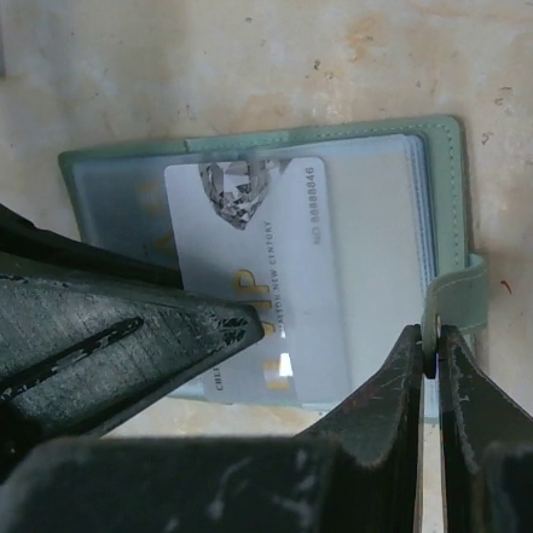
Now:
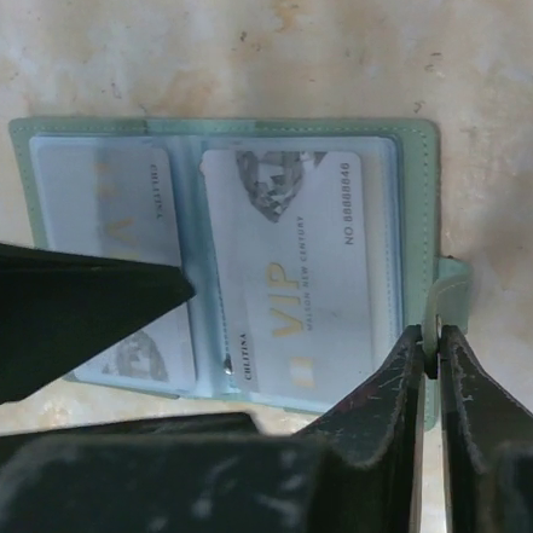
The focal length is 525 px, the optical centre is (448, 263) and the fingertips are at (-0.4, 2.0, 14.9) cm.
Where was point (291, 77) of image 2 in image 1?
[362, 106]
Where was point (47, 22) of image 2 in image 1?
[129, 45]
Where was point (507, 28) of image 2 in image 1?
out of view
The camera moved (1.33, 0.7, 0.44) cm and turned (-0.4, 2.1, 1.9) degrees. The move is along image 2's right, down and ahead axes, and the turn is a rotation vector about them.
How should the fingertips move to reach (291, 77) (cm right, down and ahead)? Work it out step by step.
Match in image 1: (362, 106)
Lens distortion: small
Without the rotation = (362, 106) rotated by (0.4, -2.1, -1.9) degrees = (337, 104)
Parallax in x = 337 - 291 = 46 px
Pixels from centre = 337 - 448 = -111 px
Depth = (focal length × move right - pixels from centre × move ahead) / parallax = (525 × 1.33 - (-111) × 0.44) / 46 = (698.25 - (-48.84)) / 46 = 747.09 / 46 = 16.2 cm
Right of the camera = (x - centre x) × depth / focal length = (291 - 448) × 16.2 / 525 = -4.8 cm
Down from the camera = (y - centre y) × depth / focal length = (77 - 263) × 16.2 / 525 = -5.7 cm
From the fingertips = (right, down, depth) - fingertips = (-4.8, -5.7, 16.2) - (-0.4, 2.0, 14.9) = (-4.4, -7.7, 1.3) cm
Would closing now pinch that exact spot? no
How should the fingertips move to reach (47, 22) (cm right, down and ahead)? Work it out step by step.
Match in image 1: (129, 45)
Lens distortion: small
Without the rotation = (129, 45) rotated by (0.4, -2.1, -1.9) degrees = (94, 47)
Parallax in x = 94 - 47 = 47 px
Pixels from centre = 94 - 448 = -354 px
Depth = (focal length × move right - pixels from centre × move ahead) / parallax = (525 × 1.33 - (-354) × 0.44) / 47 = (698.25 - (-155.76)) / 47 = 854.01 / 47 = 18.2 cm
Right of the camera ≈ -14.1 cm
Down from the camera ≈ -8.5 cm
From the fingertips = (right, down, depth) - fingertips = (-14.1, -8.5, 18.2) - (-0.4, 2.0, 14.9) = (-13.7, -10.5, 3.3) cm
Would closing now pinch that exact spot? no
